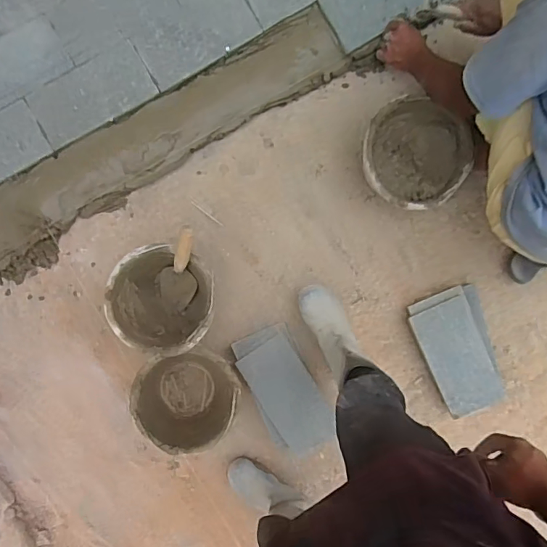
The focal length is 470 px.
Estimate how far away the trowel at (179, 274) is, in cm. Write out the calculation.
Edge pixels: (180, 233), (187, 308)
Physical size: about 18.1 cm
Size in the image = sqrt((187 - 180)^2 + (308 - 233)^2) = 75 px
Depth = focal length * physical size / size in the image = 470 * 18.1 / 75 = 113.4 cm
